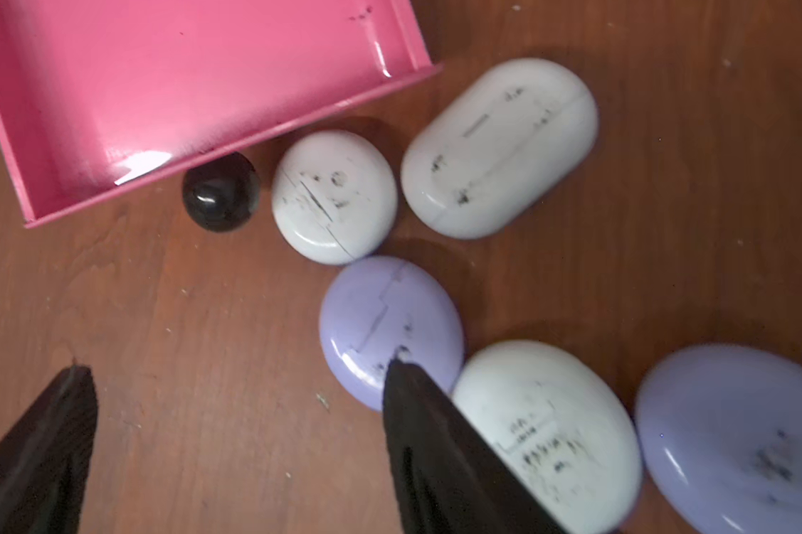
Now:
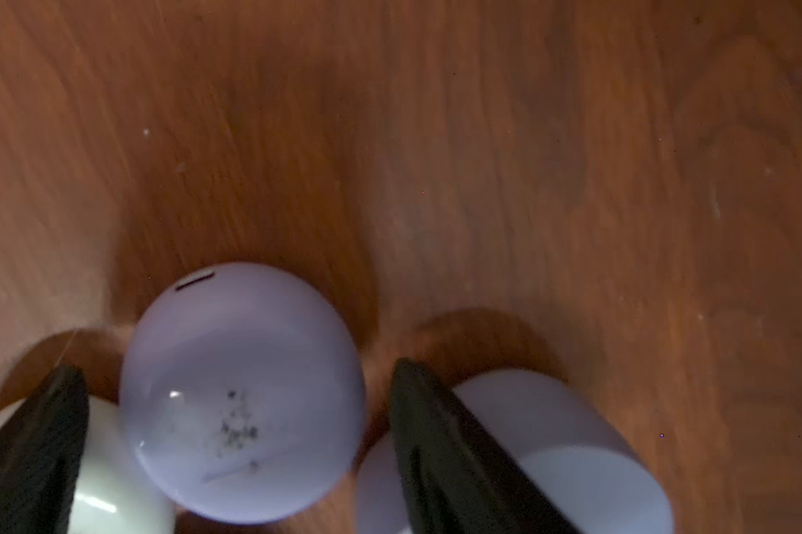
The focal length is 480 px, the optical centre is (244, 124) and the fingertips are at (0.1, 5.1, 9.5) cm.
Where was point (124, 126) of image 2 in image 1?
[723, 230]
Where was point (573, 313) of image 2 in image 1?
out of view
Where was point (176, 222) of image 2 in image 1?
[729, 311]
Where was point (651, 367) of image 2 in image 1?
out of view
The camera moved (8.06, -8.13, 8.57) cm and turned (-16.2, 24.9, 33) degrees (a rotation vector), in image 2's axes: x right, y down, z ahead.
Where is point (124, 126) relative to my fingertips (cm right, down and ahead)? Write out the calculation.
Same point in image 1: (723, 230)
Lens distortion: small
Without the rotation = (723, 230) rotated by (16.2, -24.9, -33) degrees = (389, -79)
Shift in x = 389 - 124 = 265 px
Pixels from centre = 389 - 244 = 145 px
Depth = (focal length * move right - pixels from centre * move ahead) / shift = (480 * 8.06 - 145 * 8.57) / 265 = (3868.8 - 1242.65) / 265 = 2626.15 / 265 = 9.9 cm
Right of the camera = (x - centre x) * depth / focal length = (124 - 244) * 9.9 / 480 = -2.5 cm
Down from the camera = (y - centre y) * depth / focal length = (126 - 124) * 9.9 / 480 = 0.0 cm
From the fingertips = (right, down, depth) - fingertips = (-2.5, 0.0, 9.9) - (0.1, 5.1, 9.5) = (-2.6, -5.1, 0.4) cm
Would closing now pinch that exact spot? no
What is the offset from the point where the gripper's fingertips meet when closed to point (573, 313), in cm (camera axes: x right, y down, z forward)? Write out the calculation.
Same point in image 1: out of view, so can't triangulate
Depth by eye: about 10.7 cm
Right of the camera: about 7.4 cm
Down from the camera: about 4.0 cm
From the fingertips = (right, down, depth) - fingertips = (7.4, 4.0, 10.7) - (0.1, 5.1, 9.5) = (7.3, -1.1, 1.2) cm
Would closing now pinch that exact spot? no
